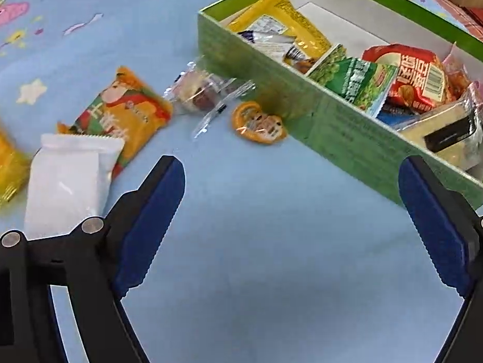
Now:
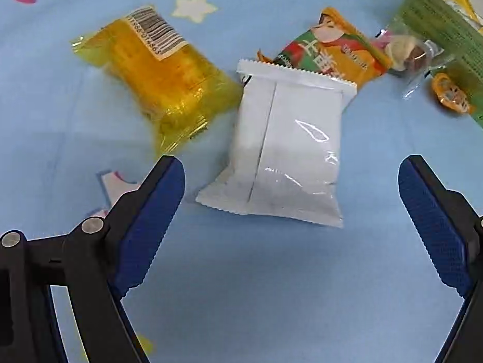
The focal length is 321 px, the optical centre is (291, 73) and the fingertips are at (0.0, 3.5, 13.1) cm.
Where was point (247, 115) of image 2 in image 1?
[32, 181]
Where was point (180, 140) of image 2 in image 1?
[0, 204]
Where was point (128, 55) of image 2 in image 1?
out of view
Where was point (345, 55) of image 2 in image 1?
[128, 111]
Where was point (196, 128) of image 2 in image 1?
[10, 194]
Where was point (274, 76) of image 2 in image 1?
[59, 144]
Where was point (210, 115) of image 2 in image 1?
[18, 182]
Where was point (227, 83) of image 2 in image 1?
[22, 157]
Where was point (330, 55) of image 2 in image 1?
[112, 115]
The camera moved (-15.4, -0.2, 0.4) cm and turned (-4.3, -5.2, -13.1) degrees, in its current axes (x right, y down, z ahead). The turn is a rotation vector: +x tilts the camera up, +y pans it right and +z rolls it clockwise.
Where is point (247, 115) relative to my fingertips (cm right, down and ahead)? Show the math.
Match in image 1: (32, 181)
Lens distortion: too large to triangulate
Depth by eye ≈ 17.7 cm
Right of the camera = (x − centre x) × depth ÷ focal length = (247 − 291) × 17.7 ÷ 321 = -2.4 cm
Down from the camera = (y − centre y) × depth ÷ focal length = (115 − 73) × 17.7 ÷ 321 = 2.3 cm
Offset = (right, down, depth) − fingertips = (-2.4, 2.3, 17.7) − (0.0, 3.5, 13.1) = (-2.4, -1.2, 4.6) cm
If I closed now, would that point be between the fingertips? no
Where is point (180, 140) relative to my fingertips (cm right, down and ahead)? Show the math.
Match in image 1: (0, 204)
Lens distortion: too large to triangulate
Depth by eye ≈ 16.7 cm
Right of the camera ≈ -6.1 cm
Down from the camera ≈ 3.7 cm
Offset = (right, down, depth) − fingertips = (-6.1, 3.7, 16.7) − (0.0, 3.5, 13.1) = (-6.1, 0.2, 3.6) cm
If I closed now, would that point be between the fingertips? no
